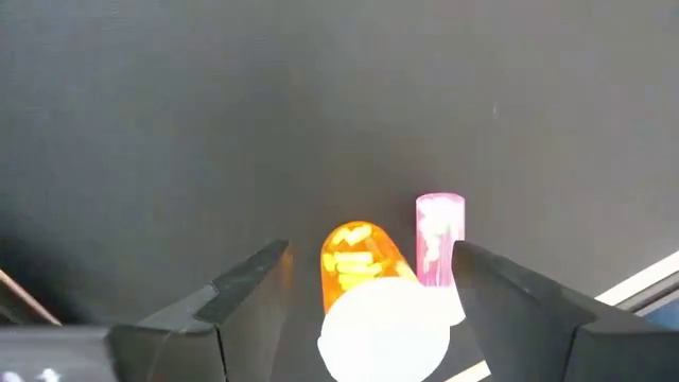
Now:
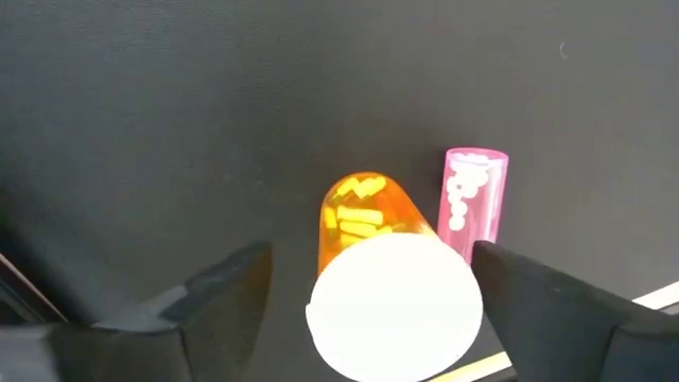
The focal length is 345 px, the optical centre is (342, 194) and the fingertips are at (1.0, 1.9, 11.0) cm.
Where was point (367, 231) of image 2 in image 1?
[360, 270]
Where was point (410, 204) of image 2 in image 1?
[391, 245]
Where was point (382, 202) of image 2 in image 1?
[370, 245]
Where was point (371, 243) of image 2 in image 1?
[365, 288]
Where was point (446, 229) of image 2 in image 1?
[424, 261]
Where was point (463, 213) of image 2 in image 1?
[436, 246]
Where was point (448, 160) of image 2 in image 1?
[418, 207]
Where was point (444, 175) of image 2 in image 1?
[416, 218]
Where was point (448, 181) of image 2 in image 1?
[420, 223]
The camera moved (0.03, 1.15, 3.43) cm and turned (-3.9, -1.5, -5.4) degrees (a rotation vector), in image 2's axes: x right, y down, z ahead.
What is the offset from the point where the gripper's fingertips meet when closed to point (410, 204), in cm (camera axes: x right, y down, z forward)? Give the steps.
In image 1: (391, 245)
Lens distortion: small
Without the rotation = (391, 245) rotated by (3.9, 1.5, 5.4) degrees = (396, 226)
Disparity in y = 226 - 204 = 22 px
Pixels from centre = 226 - 194 = 32 px
Depth = (focal length · move down - pixels from centre · move ahead) / disparity = (345 · 1.15 - 32 · 3.43) / 22 = (396.75 - 109.76) / 22 = 286.99 / 22 = 13.0 cm
Right of the camera = (x - centre x) · depth / focal length = (410 - 342) · 13.0 / 345 = 2.6 cm
Down from the camera = (y - centre y) · depth / focal length = (204 - 194) · 13.0 / 345 = 0.4 cm
From the fingertips = (right, down, depth) - fingertips = (2.6, 0.4, 13.0) - (1.0, 1.9, 11.0) = (1.6, -1.5, 2.0) cm
Between the fingers? no
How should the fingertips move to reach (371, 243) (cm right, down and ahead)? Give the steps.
In image 1: (365, 288)
Lens distortion: small, but the parallax is too slight for a reliable depth
Estimated depth ≈ 8.4 cm
Right of the camera = (x - centre x) · depth / focal length = (371 - 342) · 8.4 / 345 = 0.7 cm
Down from the camera = (y - centre y) · depth / focal length = (243 - 194) · 8.4 / 345 = 1.2 cm
From the fingertips = (right, down, depth) - fingertips = (0.7, 1.2, 8.4) - (1.0, 1.9, 11.0) = (-0.3, -0.7, -2.6) cm
Between the fingers? maybe
